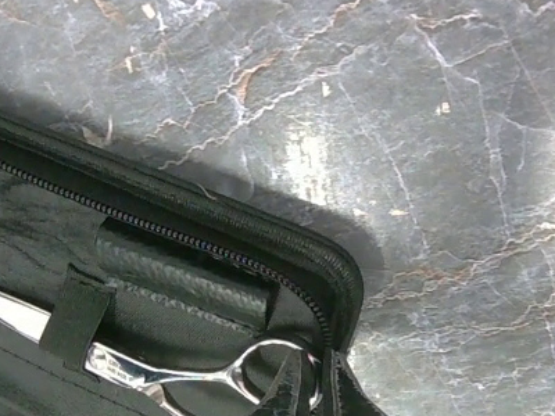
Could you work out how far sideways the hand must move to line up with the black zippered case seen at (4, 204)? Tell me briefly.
Looks like 10.3 cm left.
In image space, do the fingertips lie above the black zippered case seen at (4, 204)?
No.
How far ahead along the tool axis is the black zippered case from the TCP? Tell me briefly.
5.6 cm along the approach axis.
